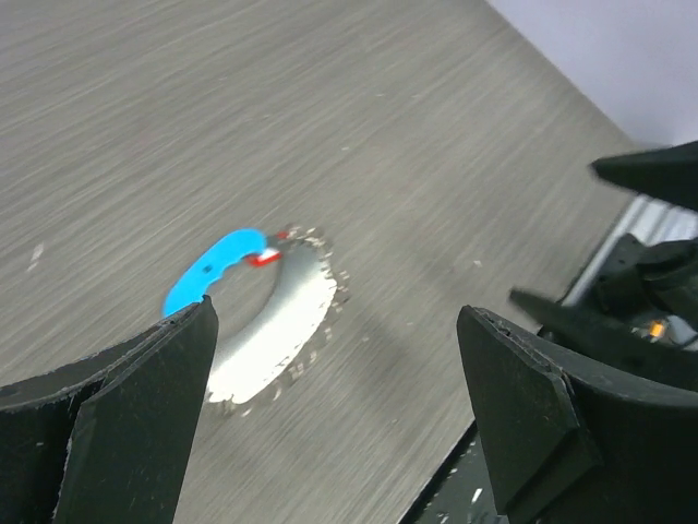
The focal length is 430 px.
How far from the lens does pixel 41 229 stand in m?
0.365

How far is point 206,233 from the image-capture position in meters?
0.403

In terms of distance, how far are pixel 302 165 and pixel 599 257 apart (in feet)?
1.230

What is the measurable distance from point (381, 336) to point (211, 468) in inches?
7.24

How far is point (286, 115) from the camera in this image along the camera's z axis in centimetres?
47.5

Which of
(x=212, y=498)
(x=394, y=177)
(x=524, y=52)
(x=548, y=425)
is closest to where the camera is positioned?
(x=548, y=425)

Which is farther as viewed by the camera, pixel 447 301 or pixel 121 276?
pixel 447 301

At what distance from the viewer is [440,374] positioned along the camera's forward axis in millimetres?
415

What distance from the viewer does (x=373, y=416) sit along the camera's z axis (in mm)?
384

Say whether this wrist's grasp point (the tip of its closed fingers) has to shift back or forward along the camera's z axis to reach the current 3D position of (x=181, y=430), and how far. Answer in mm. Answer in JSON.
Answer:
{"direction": "back", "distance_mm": 34}

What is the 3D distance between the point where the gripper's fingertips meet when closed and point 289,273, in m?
0.267

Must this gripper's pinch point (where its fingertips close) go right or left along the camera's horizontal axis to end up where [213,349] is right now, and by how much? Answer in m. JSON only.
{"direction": "left", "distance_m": 0.044}

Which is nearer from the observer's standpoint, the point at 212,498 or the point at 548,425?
the point at 548,425

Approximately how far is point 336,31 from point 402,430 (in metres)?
0.478

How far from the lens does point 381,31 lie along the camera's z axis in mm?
564

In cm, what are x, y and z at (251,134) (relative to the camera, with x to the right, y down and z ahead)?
(-10.5, -13.7, 45.4)

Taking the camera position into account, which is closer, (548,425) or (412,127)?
(548,425)

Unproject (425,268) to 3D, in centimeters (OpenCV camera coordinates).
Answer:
(8.0, 0.4, 45.3)

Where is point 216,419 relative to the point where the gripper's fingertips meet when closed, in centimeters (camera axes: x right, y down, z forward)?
(-10.6, 10.9, 20.0)

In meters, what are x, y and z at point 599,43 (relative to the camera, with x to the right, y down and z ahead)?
(0.354, -0.313, 0.600)

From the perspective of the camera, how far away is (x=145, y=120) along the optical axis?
42.7 centimetres

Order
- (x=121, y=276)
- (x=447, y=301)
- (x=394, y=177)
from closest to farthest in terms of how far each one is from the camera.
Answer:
(x=121, y=276), (x=447, y=301), (x=394, y=177)

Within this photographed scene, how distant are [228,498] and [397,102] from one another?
455 mm

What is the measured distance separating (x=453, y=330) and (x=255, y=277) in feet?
0.667

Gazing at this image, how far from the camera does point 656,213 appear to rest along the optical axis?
58.0 cm

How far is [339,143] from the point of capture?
0.480 m

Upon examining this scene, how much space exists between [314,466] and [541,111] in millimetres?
537
